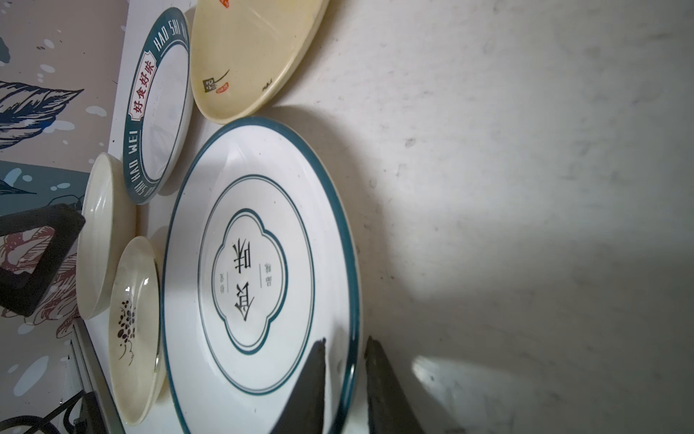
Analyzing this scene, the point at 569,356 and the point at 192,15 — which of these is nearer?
the point at 569,356

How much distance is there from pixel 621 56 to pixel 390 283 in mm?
90

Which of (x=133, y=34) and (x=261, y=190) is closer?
(x=261, y=190)

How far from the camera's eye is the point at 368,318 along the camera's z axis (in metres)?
0.102

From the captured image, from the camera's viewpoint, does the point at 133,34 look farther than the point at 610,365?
Yes

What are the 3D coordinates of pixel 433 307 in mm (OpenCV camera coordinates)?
(31, 32, 87)

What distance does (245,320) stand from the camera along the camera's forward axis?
0.467 ft

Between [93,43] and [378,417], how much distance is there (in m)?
0.707

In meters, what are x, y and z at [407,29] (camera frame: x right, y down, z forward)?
(0.025, -0.070, 0.099)

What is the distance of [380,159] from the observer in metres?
0.102

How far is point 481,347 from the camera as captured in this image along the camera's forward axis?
0.078 meters

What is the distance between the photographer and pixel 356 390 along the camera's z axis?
0.102 metres

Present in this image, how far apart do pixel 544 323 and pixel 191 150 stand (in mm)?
260

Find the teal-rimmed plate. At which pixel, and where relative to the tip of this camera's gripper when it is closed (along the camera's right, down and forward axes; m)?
(258, 270), offset (-0.048, -0.020, 0.044)

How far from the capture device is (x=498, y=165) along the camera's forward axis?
7.7cm

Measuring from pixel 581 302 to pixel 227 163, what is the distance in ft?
0.572

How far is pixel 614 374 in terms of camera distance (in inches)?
2.38

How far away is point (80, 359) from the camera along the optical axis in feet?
1.391
